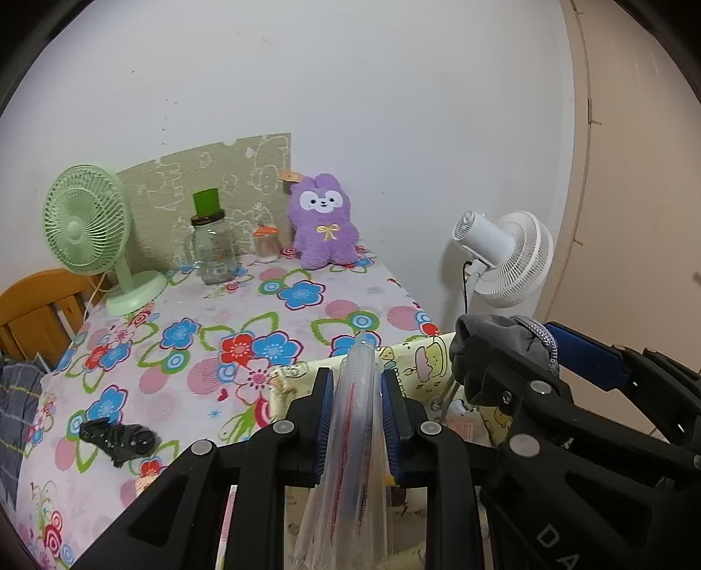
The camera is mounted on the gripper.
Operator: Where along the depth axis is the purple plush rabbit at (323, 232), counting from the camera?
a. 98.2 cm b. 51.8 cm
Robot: b
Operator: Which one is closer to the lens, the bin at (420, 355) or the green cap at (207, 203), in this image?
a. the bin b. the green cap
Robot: a
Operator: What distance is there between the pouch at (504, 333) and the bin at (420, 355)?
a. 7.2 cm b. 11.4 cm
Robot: b
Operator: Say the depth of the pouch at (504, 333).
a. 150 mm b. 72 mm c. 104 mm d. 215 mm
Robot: c
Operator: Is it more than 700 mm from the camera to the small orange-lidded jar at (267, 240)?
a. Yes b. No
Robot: b
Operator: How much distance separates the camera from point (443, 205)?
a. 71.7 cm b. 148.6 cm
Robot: a
